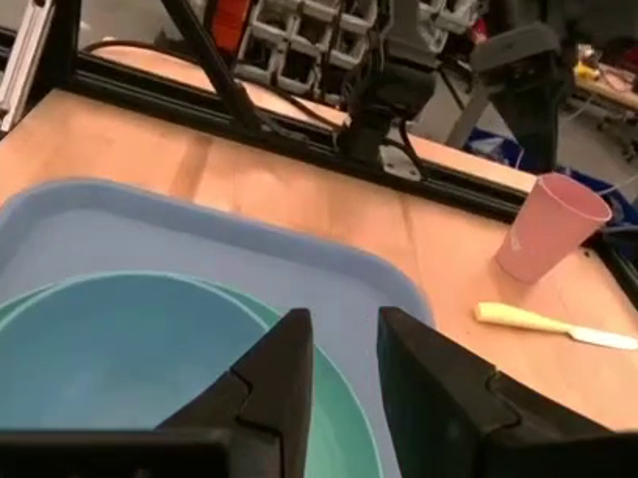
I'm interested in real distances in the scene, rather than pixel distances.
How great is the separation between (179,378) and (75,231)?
16.6 cm

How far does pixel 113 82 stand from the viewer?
0.571 m

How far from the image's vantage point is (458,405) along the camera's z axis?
0.066 meters

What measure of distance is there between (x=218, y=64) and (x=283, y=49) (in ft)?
5.414

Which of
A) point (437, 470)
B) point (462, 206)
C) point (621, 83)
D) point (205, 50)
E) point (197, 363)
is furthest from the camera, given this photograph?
point (621, 83)

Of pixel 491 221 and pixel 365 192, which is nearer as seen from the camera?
pixel 365 192

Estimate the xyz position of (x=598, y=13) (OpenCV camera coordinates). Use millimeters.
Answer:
(207, -168, 382)

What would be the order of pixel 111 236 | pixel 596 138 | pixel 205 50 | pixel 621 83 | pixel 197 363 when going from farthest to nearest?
pixel 596 138 > pixel 621 83 > pixel 205 50 > pixel 111 236 > pixel 197 363

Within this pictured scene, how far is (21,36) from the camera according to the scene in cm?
47.0

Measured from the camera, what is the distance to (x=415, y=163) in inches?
25.90

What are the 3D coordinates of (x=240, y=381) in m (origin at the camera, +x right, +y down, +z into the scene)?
(-0.011, 0.020, 0.069)

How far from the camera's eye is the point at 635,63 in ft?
9.790

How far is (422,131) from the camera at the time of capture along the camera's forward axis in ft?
10.032

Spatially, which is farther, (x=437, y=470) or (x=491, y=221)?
(x=491, y=221)

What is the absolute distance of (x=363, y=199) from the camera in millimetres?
596

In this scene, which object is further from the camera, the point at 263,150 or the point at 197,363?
the point at 263,150

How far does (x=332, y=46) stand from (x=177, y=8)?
165.3 cm

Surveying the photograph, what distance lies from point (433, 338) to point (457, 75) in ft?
14.255

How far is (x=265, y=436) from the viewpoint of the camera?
54mm

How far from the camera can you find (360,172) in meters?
0.621

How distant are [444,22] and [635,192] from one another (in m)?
1.953

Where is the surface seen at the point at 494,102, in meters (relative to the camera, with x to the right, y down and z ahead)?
(0.140, -0.109, 0.409)

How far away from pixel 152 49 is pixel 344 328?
49.9 cm
